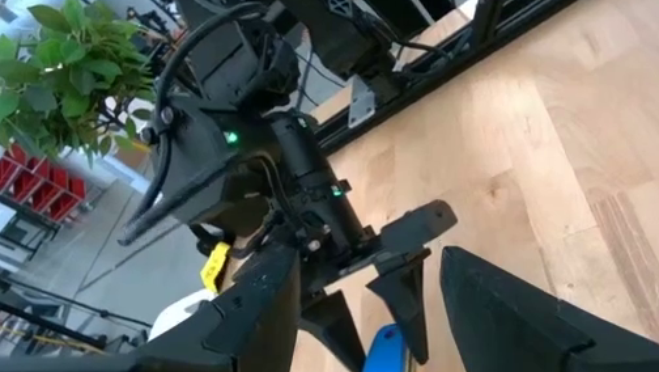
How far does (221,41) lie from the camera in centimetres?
32.1

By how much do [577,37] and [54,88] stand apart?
1.950 ft

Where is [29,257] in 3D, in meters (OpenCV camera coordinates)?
(-3.442, 0.819, 4.856)

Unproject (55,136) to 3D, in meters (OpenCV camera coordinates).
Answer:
(-0.347, -0.062, 0.540)

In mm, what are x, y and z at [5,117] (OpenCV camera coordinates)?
(-378, -80, 499)

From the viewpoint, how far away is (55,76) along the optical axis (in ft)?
1.632

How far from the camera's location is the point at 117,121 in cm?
58.7

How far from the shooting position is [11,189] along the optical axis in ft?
15.531

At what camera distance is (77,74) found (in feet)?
1.653

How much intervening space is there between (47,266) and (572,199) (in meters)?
5.890

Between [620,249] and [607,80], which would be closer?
[620,249]

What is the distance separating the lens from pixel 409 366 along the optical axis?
293mm

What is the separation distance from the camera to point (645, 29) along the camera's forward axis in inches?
15.64

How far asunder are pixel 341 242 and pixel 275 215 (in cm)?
5.1

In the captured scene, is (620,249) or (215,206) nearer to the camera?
(215,206)

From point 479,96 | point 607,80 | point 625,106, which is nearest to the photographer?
point 625,106

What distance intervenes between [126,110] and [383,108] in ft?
1.188

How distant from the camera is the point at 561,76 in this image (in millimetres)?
437

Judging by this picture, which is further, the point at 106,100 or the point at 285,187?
the point at 106,100

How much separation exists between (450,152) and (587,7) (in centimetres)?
22.2

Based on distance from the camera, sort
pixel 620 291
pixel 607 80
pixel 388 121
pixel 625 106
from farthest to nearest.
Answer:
pixel 388 121 > pixel 607 80 > pixel 625 106 > pixel 620 291

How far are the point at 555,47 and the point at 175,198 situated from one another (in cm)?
44.0

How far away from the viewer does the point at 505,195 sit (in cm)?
39.8
